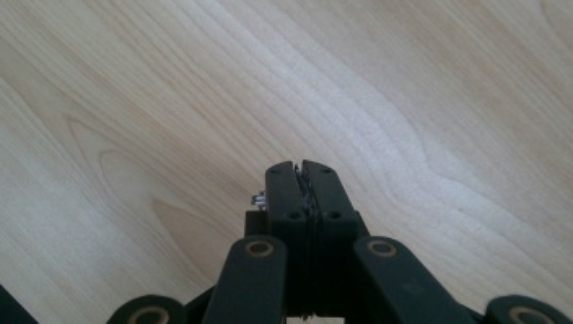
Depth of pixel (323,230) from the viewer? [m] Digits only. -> 0.082
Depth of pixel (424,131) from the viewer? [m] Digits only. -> 0.203
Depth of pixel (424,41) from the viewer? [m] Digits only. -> 0.205
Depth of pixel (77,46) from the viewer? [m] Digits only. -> 0.204
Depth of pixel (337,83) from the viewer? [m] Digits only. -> 0.204
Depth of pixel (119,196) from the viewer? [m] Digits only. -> 0.201
